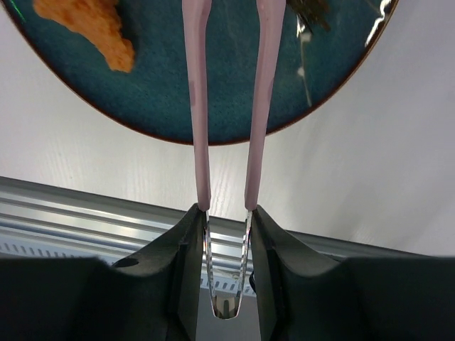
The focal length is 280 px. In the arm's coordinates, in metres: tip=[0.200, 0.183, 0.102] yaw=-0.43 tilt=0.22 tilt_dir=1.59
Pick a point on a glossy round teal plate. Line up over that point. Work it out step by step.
Glossy round teal plate: at (147, 99)
Spot straight below the gripper: (236, 143)
Error right in the image ≈ -0.063 m
Error up in the image ≈ 0.028 m
Image right, in the arm's axes = (cos(yaw), sin(yaw)) = (cos(-0.43), sin(-0.43)) = (0.909, -0.417)
Image up, in the arm's axes = (-sin(yaw), cos(yaw)) = (0.417, 0.909)
Move = error right × image right + error up × image up = -0.063 × (0.909, -0.417) + 0.028 × (0.417, 0.909) = (-0.046, 0.052) m
Target = tip + move = (0.200, 0.183) + (-0.046, 0.052) = (0.154, 0.235) m
Length of the move = √((-0.046)² + 0.052²) = 0.069 m
Lined up before moving (within 0.02 m)? 0.069 ≥ 0.02, so no
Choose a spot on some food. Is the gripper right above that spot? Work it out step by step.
Food: at (92, 18)
Spot straight below the gripper: (236, 143)
Error right in the image ≈ -0.075 m
Error up in the image ≈ 0.082 m
Image right, in the arm's axes = (cos(yaw), sin(yaw)) = (cos(-0.43), sin(-0.43)) = (0.909, -0.417)
Image up, in the arm's axes = (-sin(yaw), cos(yaw)) = (0.417, 0.909)
Move = error right × image right + error up × image up = -0.075 × (0.909, -0.417) + 0.082 × (0.417, 0.909) = (-0.034, 0.106) m
Target = tip + move = (0.200, 0.183) + (-0.034, 0.106) = (0.166, 0.289) m
Length of the move = √((-0.034)² + 0.106²) = 0.111 m
Lined up (within 0.02 m)? 0.111 ≥ 0.02, so no
